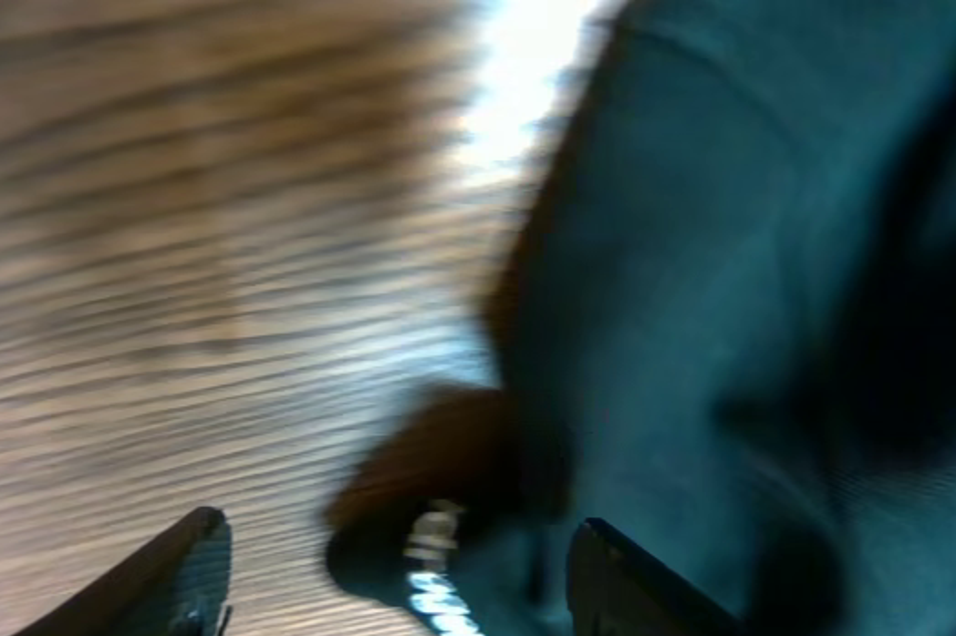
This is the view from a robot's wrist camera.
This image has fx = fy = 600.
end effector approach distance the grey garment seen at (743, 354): 2.7 cm
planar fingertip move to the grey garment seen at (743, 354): right by 6.4 cm and up by 2.0 cm
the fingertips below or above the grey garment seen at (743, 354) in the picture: below
